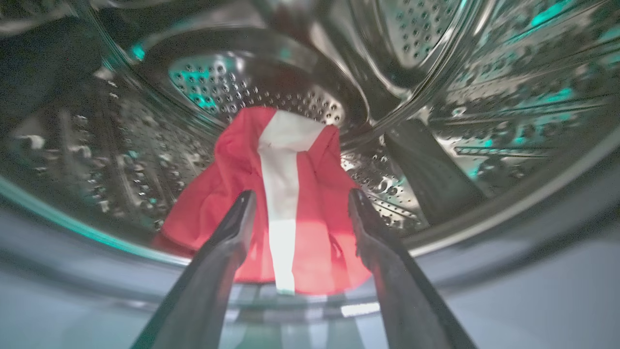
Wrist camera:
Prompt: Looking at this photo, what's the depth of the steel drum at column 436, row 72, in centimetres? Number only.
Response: 36.6

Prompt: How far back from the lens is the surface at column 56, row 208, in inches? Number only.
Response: 5.0

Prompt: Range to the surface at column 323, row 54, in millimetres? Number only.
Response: 341

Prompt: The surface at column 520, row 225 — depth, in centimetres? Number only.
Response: 12.7

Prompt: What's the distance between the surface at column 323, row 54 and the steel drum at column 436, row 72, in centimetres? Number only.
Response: 18.0

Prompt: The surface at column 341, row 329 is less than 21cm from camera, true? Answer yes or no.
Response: yes

